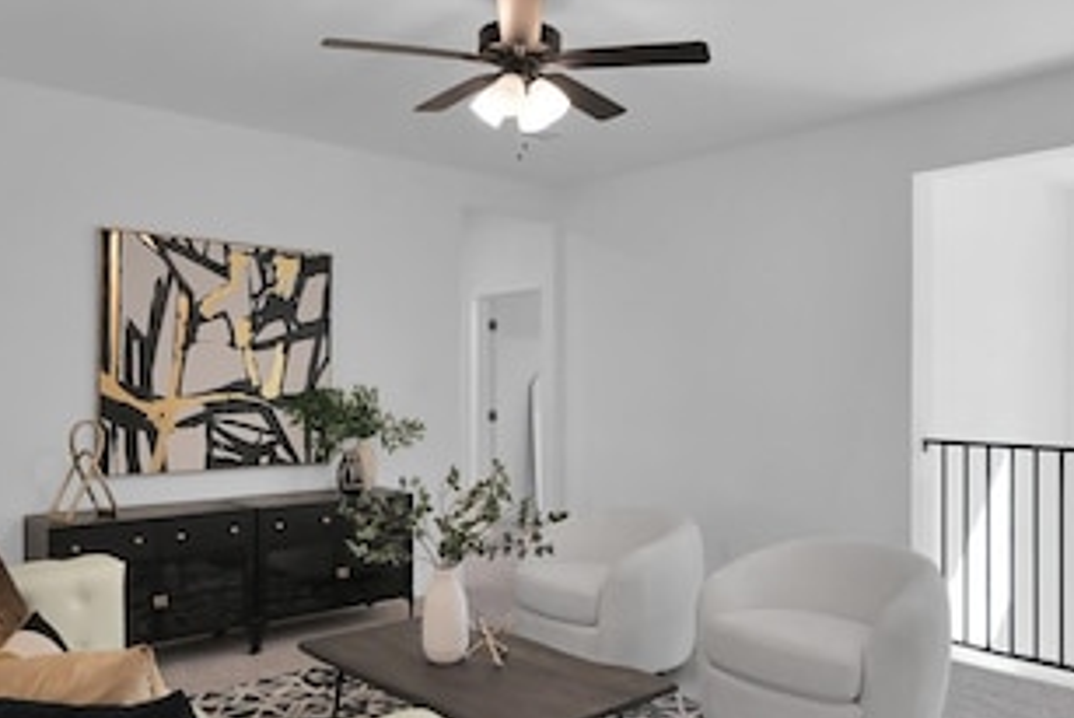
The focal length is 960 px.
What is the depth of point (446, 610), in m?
3.166
